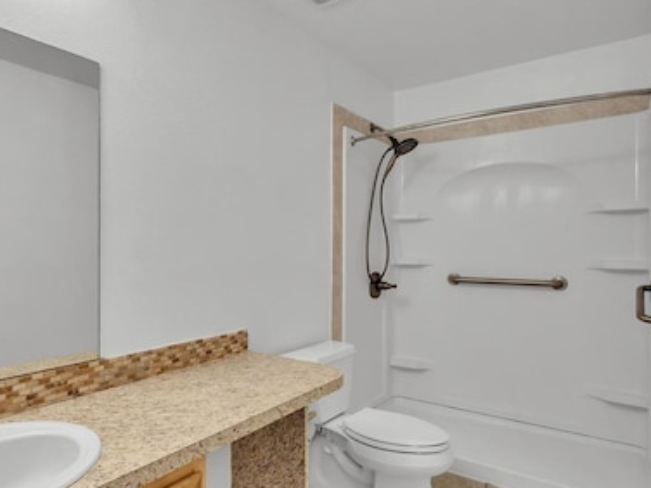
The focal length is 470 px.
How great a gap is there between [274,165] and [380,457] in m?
1.33

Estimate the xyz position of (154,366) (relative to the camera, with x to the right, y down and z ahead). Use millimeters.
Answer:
(-582, 414, 1559)

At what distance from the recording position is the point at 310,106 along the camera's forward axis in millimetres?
2411

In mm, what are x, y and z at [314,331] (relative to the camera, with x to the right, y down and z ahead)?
(-64, 447, 2402)

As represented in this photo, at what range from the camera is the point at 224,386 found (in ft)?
4.75

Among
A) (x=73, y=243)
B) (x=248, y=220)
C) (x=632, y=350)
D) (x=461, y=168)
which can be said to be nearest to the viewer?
(x=73, y=243)

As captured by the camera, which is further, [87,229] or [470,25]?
[470,25]

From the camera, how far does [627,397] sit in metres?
2.51

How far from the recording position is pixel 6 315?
122 cm

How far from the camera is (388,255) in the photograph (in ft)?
10.0

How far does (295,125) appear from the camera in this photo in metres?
2.30

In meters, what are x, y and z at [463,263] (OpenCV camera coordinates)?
(0.86, 0.13, 3.03)

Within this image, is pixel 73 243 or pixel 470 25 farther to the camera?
pixel 470 25

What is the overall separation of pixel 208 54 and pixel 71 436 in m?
1.42

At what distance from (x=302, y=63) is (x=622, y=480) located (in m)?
2.47

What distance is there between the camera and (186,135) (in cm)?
171

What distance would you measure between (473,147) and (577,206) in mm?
679

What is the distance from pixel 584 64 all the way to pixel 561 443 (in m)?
2.05

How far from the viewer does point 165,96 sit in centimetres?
164

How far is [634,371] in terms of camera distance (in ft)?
8.23

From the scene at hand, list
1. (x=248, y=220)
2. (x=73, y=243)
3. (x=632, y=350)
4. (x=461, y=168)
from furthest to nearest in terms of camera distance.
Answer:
(x=461, y=168)
(x=632, y=350)
(x=248, y=220)
(x=73, y=243)

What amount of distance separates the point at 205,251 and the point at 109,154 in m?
0.51

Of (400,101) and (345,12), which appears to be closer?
(345,12)
